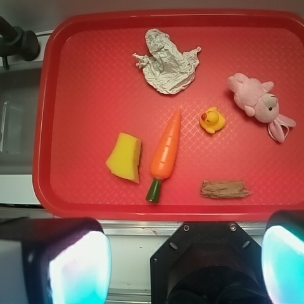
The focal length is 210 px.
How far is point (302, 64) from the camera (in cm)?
32.1
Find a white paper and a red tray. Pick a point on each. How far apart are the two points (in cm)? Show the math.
White paper: at (167, 63), depth ≈ 30.5 cm
Red tray: at (45, 126), depth ≈ 31.0 cm
Offset in the image plane ≈ 21.0 cm
Depth offset = 31.0 - 30.5 = 0.5 cm
Total distance = sqrt(offset in the image plane^2 + depth offset^2) = sqrt(21.0^2 + 0.5^2) = 21.0 cm
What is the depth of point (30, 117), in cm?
33.0
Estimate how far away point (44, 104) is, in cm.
31.2
